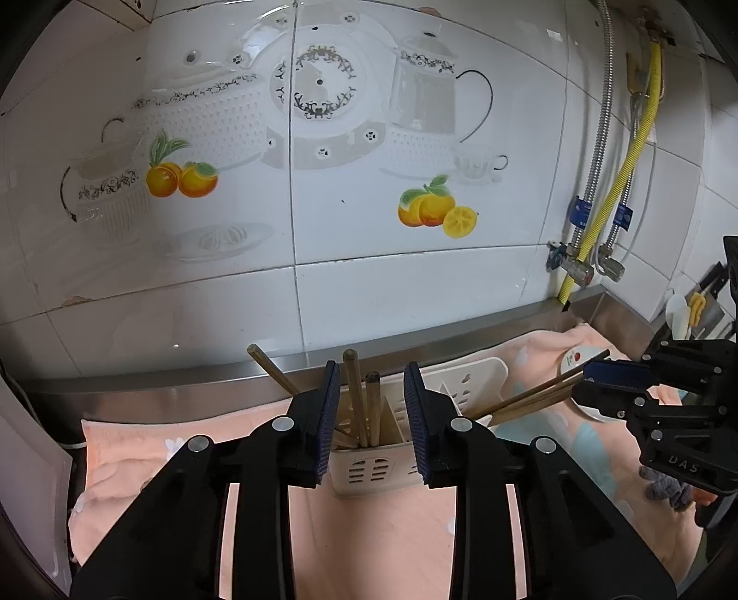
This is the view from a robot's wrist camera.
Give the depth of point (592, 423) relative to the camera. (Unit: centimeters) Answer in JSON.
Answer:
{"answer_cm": 33.8}
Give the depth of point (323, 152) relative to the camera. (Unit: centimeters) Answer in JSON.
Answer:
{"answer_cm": 20.9}
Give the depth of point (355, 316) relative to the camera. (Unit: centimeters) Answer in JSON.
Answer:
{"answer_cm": 31.5}
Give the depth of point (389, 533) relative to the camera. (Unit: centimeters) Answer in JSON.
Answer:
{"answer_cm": 23.5}
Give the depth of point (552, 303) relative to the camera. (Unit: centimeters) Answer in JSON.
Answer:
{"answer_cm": 43.5}
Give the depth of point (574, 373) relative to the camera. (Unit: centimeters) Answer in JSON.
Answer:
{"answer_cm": 20.7}
